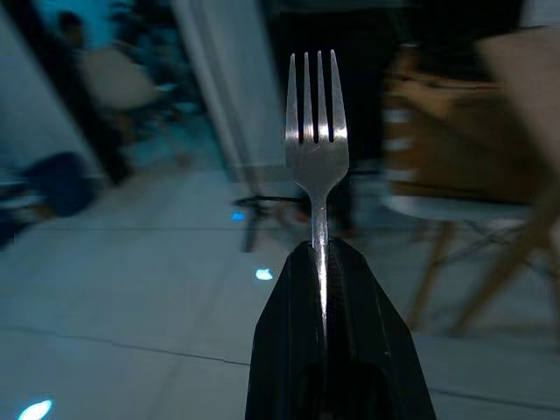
<question>Let me know the depth of the surface at (347, 295).</question>
<answer>7.6 cm.</answer>
<question>From this vantage point, how far off is the surface at (407, 38)?</question>
<answer>84.8 cm.</answer>
<question>How much more remote from the camera is the surface at (461, 329) than the surface at (435, 211)?</question>
<answer>12.6 cm.</answer>
<question>If I'm looking through this camera, how far away is the surface at (407, 195)?</question>
<answer>82.9 cm.</answer>
<question>So how far away from us is the surface at (472, 357) in this picture?</question>
<answer>89.9 cm.</answer>
<question>what's the real distance the surface at (394, 171) to the surface at (347, 295)</question>
<answer>79.1 cm.</answer>
<question>Between the surface at (461, 329) and the surface at (407, 195), how far is it?</question>
<answer>39.8 cm.</answer>
